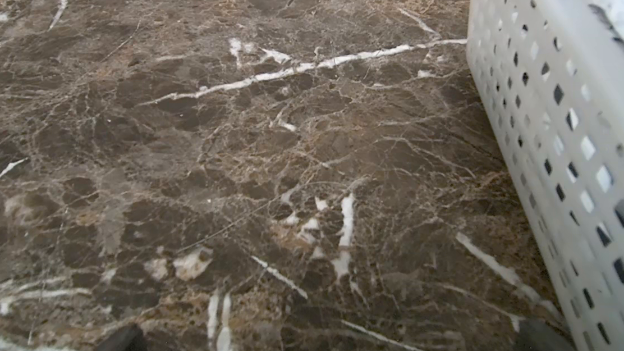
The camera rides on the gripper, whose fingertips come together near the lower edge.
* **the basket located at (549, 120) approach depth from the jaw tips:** 66 millimeters
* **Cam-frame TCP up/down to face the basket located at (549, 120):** Up
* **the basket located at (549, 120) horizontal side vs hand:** Right
